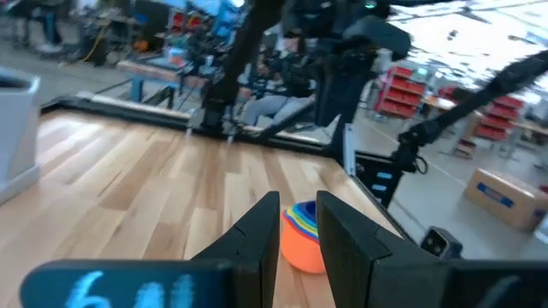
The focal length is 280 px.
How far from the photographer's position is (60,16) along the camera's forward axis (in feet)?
15.017

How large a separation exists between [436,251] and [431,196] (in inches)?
133.44

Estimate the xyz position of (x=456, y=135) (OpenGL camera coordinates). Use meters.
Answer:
(3.370, 0.389, -5.120)

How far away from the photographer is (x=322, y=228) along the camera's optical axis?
0.095 m

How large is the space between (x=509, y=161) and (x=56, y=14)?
26.305ft

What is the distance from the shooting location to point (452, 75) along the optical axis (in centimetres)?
460.8

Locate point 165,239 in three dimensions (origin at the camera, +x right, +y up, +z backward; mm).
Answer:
(-139, -104, -348)

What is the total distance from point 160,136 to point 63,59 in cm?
552.3

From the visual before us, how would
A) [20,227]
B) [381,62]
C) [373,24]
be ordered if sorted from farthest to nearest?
1. [20,227]
2. [381,62]
3. [373,24]

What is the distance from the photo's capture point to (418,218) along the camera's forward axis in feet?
8.942

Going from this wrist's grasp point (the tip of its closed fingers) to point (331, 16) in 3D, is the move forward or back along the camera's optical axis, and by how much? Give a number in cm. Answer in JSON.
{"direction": "forward", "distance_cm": 19.2}

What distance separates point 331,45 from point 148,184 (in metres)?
0.353

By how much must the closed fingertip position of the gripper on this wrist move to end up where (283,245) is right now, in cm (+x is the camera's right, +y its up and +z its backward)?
(0.0, -9.8, -25.4)

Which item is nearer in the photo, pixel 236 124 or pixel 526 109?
pixel 236 124

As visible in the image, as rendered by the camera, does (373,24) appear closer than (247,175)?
Yes

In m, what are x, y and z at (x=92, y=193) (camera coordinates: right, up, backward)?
(-0.265, -0.054, -0.398)

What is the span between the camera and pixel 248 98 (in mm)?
1994

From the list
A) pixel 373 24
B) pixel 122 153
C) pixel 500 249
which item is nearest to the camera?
pixel 373 24

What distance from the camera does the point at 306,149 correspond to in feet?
2.682

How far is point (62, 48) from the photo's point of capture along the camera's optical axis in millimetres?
4716

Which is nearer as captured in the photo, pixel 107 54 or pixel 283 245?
pixel 283 245

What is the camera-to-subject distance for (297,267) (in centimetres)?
35.1

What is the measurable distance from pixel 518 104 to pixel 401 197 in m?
3.394

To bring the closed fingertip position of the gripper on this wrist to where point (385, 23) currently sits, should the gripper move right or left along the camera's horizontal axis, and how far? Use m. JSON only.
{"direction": "right", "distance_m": 0.087}

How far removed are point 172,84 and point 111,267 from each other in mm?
1879

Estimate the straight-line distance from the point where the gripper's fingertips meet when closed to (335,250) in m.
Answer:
0.029

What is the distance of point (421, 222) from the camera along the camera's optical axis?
8.727 feet
